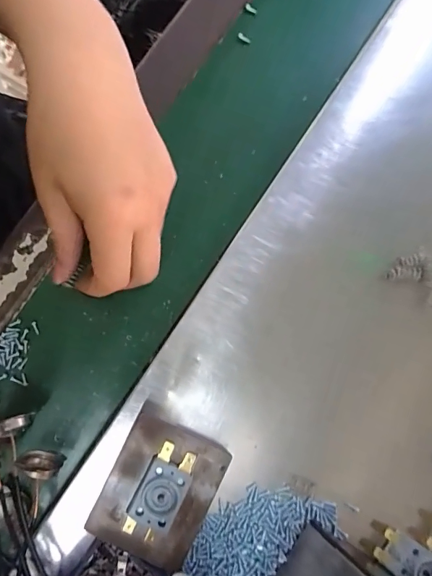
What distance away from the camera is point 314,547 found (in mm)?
249

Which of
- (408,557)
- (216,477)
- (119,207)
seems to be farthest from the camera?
(408,557)

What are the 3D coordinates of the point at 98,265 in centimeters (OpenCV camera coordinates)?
(-7.0, -1.2, 23.3)

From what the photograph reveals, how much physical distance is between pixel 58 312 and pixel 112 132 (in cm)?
13.1

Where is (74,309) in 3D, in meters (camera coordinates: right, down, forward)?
(-0.108, 0.017, 0.292)

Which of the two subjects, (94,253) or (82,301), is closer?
(94,253)

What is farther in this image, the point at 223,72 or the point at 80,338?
the point at 223,72

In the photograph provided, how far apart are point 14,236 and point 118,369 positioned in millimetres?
125

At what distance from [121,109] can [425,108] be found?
2.991ft

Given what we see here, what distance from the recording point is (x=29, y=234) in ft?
0.961

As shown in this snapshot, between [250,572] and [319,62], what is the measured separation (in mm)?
386

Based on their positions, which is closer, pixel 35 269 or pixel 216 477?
pixel 216 477

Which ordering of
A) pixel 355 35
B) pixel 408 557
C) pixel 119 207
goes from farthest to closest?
pixel 355 35, pixel 408 557, pixel 119 207

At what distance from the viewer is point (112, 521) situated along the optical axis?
22.6 centimetres

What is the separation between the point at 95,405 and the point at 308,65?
1.042 ft

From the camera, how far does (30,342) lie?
0.280 m

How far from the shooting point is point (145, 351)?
0.969ft

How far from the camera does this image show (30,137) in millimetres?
233

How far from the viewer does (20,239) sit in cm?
29.1

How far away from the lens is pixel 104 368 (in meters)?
0.287

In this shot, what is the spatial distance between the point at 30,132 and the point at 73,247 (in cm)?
6.8

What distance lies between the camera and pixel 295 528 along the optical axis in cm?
27.0

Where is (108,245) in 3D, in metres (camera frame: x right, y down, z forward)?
(-0.062, -0.023, 0.226)
